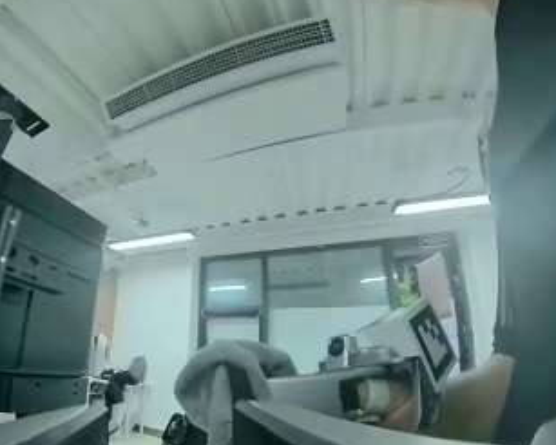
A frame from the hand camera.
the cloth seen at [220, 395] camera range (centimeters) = 12.0
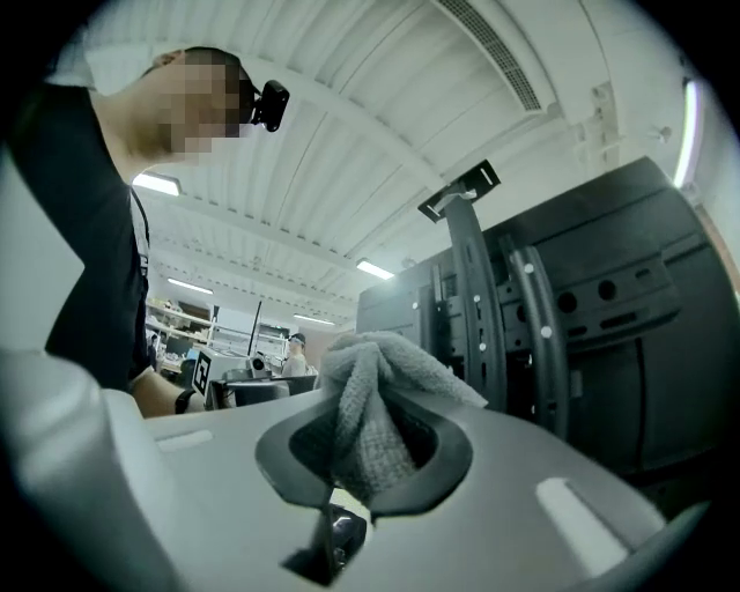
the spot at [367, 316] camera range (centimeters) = 77.4
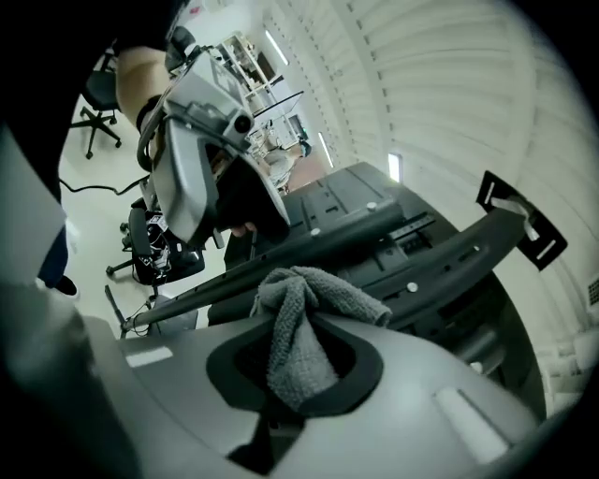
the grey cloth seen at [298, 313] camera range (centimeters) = 8.4
